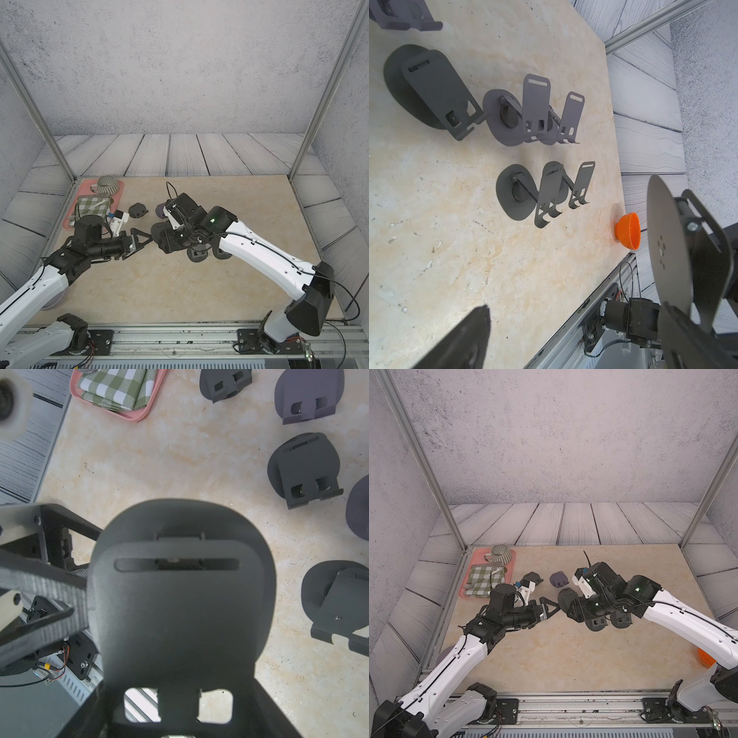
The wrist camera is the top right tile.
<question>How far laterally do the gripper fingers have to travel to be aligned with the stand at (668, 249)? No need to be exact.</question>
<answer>0.05 meters right</answer>
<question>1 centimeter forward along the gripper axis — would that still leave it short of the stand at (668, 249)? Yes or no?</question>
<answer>Yes</answer>
